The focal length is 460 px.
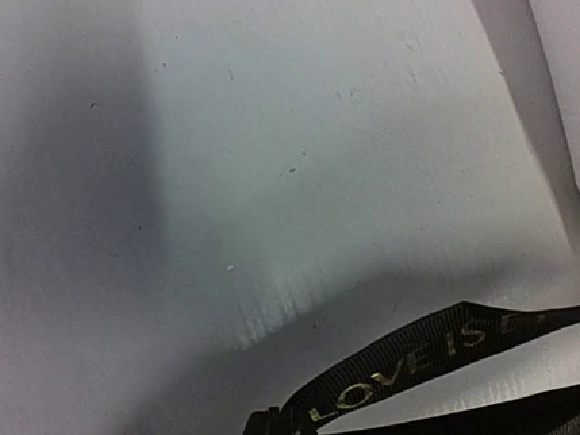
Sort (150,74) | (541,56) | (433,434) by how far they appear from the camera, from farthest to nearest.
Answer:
(541,56) → (150,74) → (433,434)

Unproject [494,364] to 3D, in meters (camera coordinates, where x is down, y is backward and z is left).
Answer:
(0.050, -0.139, -0.068)

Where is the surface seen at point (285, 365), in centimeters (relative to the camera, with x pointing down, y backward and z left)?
(4.2, -12.7, 0.1)

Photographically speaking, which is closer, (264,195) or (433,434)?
(433,434)

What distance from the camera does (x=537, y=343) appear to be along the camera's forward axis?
0.142 meters

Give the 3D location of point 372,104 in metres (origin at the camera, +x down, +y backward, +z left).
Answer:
(-0.036, -0.142, -0.026)

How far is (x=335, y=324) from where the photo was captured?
0.131 metres

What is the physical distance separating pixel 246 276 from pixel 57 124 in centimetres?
7.2

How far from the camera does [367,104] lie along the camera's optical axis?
0.141 meters

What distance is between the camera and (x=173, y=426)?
0.119 meters

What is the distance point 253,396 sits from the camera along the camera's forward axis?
0.125m

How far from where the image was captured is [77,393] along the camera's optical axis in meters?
0.116

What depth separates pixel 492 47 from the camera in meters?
0.154

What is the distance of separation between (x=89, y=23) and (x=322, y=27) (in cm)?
7.6

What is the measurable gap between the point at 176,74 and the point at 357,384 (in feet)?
0.332

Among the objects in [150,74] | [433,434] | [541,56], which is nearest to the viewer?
[433,434]

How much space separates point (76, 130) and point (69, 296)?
0.159ft

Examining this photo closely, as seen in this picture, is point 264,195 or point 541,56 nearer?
point 264,195

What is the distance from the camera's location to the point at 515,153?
0.150 meters

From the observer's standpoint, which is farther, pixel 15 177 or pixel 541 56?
pixel 541 56

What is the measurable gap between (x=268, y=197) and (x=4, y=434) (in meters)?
0.109

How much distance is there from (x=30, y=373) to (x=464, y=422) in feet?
0.397

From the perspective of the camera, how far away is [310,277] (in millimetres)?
132
